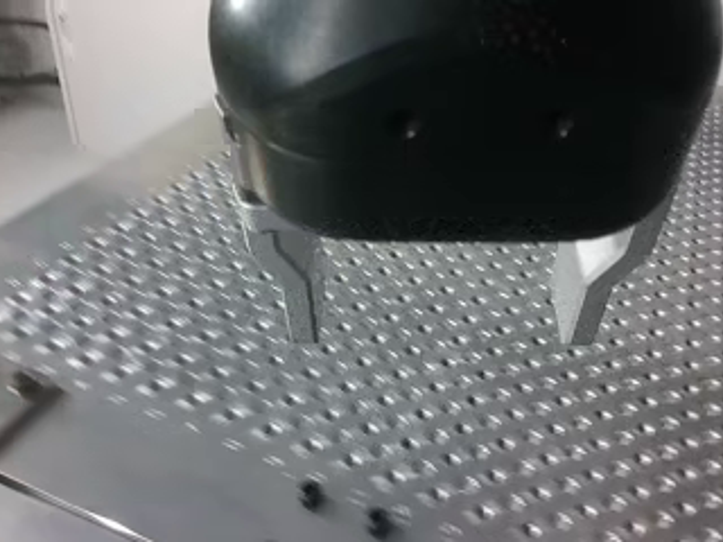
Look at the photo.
1. Work out how far the spot at <538, 364> is from the camera's viewpoint.
35.9 centimetres
2. When you look at this picture and think about how far things are from the camera, which would you say is nearer, the spot at <405, 317> or the spot at <143, 513>?
the spot at <143, 513>
3. Distance from camera: which is greater, the spot at <21, 179> or the spot at <604, 321>?
the spot at <21, 179>
4. camera distance: the spot at <532, 518> less than the spot at <676, 355>? Reply YES or NO.
YES
